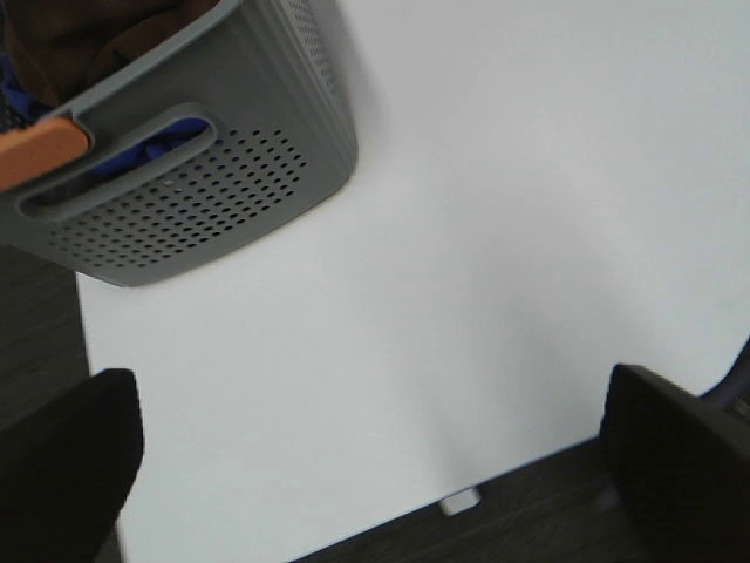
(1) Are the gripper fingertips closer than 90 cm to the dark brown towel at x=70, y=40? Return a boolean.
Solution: true
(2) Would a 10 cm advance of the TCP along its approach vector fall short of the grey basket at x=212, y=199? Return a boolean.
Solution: true
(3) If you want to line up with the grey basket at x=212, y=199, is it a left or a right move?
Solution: For alignment with the grey basket at x=212, y=199, the direction of travel is left.
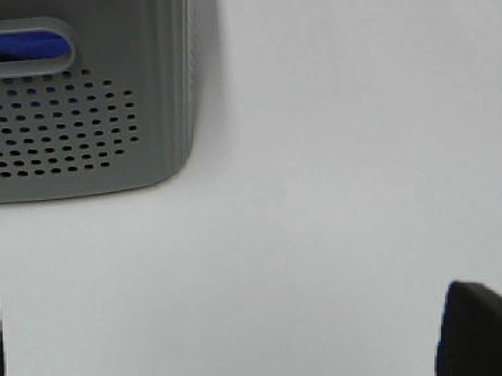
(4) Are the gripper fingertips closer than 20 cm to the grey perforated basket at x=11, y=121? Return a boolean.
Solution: false
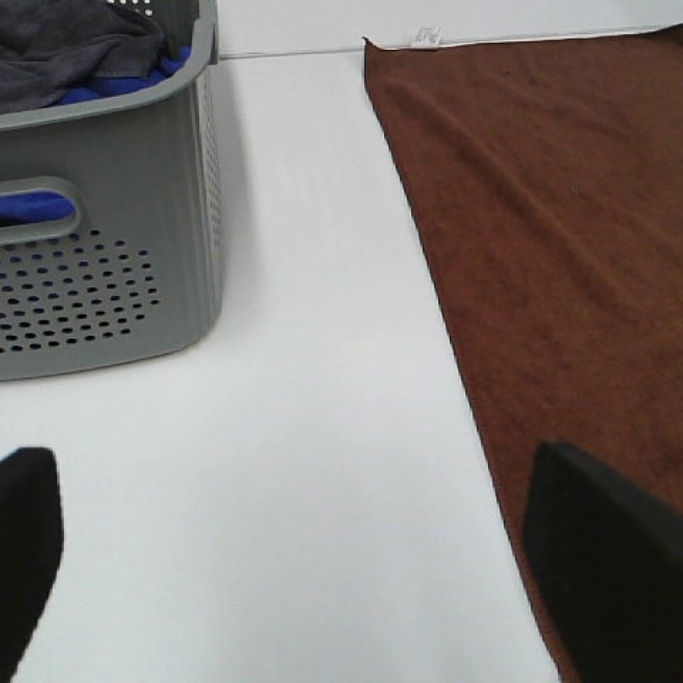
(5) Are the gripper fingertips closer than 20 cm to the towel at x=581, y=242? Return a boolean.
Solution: false
